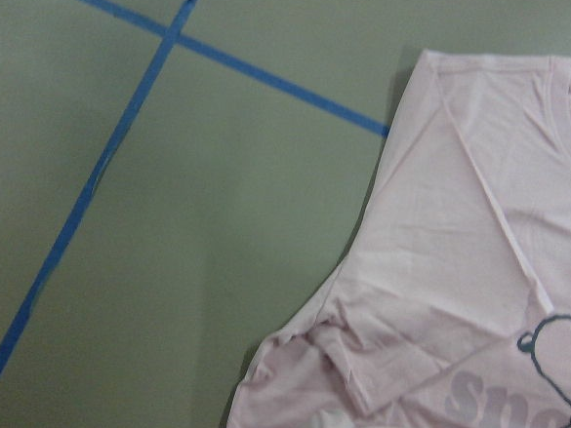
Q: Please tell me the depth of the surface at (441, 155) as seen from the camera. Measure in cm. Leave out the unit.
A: 36.9
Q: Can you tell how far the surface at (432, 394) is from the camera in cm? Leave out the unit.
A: 33.3
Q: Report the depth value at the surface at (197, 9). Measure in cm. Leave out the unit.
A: 38.3
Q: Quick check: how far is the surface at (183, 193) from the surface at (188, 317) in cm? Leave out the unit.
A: 9.5
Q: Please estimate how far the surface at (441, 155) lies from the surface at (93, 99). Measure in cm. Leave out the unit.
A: 28.3
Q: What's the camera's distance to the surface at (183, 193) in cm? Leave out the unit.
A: 35.4
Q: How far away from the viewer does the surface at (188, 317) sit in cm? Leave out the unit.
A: 33.7
